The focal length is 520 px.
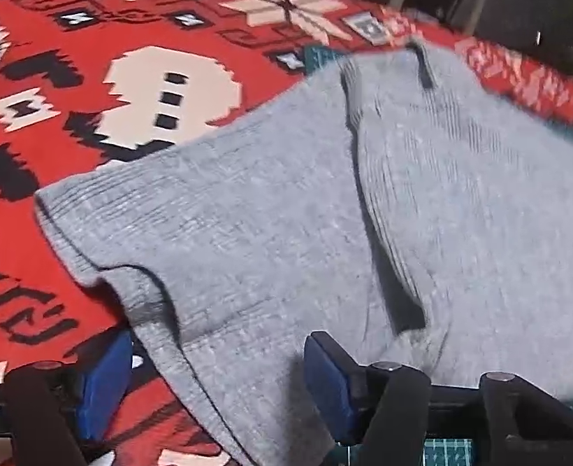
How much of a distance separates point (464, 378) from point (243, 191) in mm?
119

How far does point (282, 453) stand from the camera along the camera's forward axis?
0.510 feet

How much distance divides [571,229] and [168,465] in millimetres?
252

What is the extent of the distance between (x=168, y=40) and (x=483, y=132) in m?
0.19

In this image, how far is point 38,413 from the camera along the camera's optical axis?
79mm

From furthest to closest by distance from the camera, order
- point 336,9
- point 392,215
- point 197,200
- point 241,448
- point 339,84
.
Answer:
point 336,9
point 339,84
point 392,215
point 197,200
point 241,448

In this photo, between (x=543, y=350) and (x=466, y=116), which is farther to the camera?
(x=466, y=116)

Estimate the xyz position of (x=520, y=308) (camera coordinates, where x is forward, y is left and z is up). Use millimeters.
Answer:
(228, -112, -36)

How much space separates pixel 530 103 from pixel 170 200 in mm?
313

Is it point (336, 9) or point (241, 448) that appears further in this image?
point (336, 9)

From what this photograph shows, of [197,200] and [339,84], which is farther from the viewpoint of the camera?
[339,84]

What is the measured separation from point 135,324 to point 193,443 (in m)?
0.04

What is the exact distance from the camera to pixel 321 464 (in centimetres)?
15.8

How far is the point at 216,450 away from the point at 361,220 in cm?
11.7

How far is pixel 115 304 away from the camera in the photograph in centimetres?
17.4

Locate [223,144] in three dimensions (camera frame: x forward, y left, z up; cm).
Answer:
(23.2, 2.8, 4.0)

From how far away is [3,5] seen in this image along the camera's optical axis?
0.846 ft

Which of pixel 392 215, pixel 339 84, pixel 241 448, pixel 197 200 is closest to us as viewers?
pixel 241 448

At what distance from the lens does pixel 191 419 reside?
15.9cm

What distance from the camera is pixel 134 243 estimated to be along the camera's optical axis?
0.18m

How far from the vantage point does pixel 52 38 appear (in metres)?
0.25

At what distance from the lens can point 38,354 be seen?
154 mm

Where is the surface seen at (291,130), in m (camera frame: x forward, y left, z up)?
(0.251, -0.003, 0.050)
